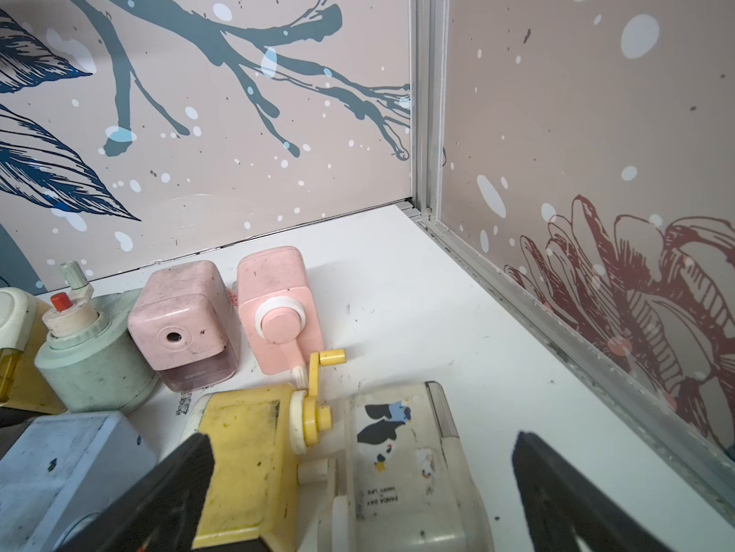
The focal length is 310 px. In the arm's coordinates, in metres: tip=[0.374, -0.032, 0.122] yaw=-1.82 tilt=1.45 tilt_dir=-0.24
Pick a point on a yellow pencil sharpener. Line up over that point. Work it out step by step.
Yellow pencil sharpener: pixel (263, 424)
Where the gripper would land: (375, 542)
Error right in the image ~ -0.063 m
Error up in the image ~ 0.051 m
Image right, in the arm's axes = (cos(yaw), sin(yaw)) = (cos(-1.82), sin(-1.82)) = (-0.247, -0.969)
Image up, in the arm's axes = (-sin(yaw), cos(yaw)) = (0.969, -0.247)
Move = error right * image right + error up * image up = -0.063 * (-0.247, -0.969) + 0.051 * (0.969, -0.247) = (0.065, 0.048) m
Goal = tip + move = (0.374, -0.032) + (0.065, 0.048) = (0.439, 0.016) m
Length of the move = sqrt(0.065**2 + 0.048**2) = 0.081 m
Lined up before the move (within 0.02 m)? 0.081 >= 0.02, so no
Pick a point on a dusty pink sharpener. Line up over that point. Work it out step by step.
Dusty pink sharpener: pixel (275, 300)
Where the gripper would land: (375, 542)
Error right in the image ~ -0.066 m
Error up in the image ~ 0.120 m
Image right, in the arm's axes = (cos(yaw), sin(yaw)) = (cos(-1.82), sin(-1.82)) = (-0.247, -0.969)
Image up, in the arm's axes = (-sin(yaw), cos(yaw)) = (0.969, -0.247)
Move = error right * image right + error up * image up = -0.066 * (-0.247, -0.969) + 0.120 * (0.969, -0.247) = (0.133, 0.034) m
Goal = tip + move = (0.374, -0.032) + (0.133, 0.034) = (0.507, 0.002) m
Length of the move = sqrt(0.133**2 + 0.034**2) = 0.137 m
Lined up before the move (within 0.02 m)? 0.137 >= 0.02, so no
